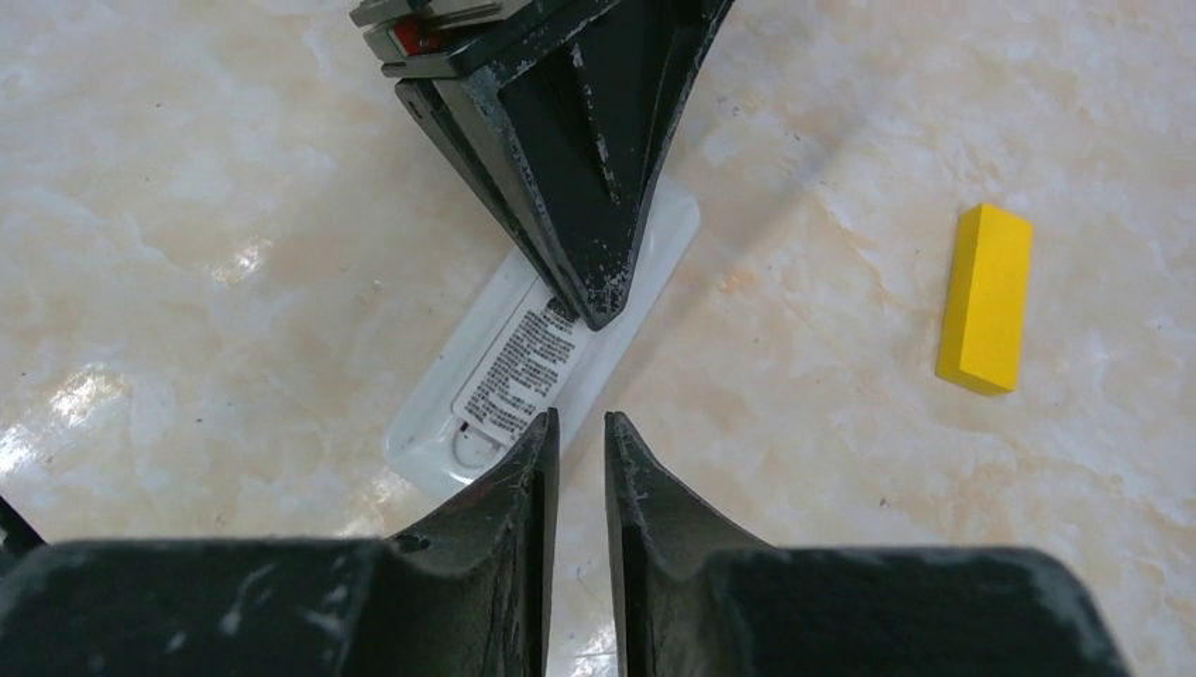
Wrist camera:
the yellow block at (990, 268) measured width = 0.029 meters.
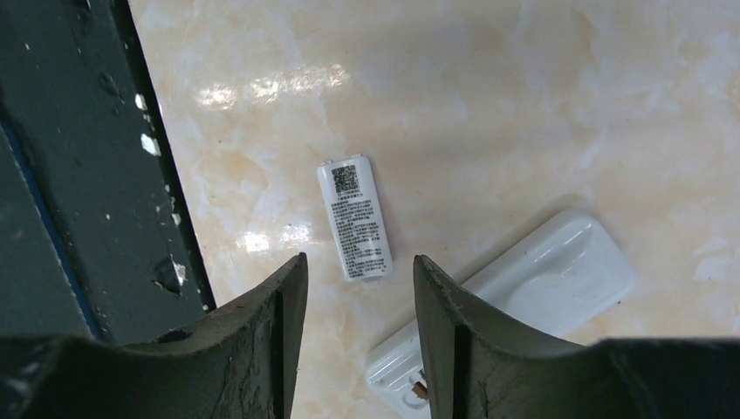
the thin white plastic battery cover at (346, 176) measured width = 0.024 meters.
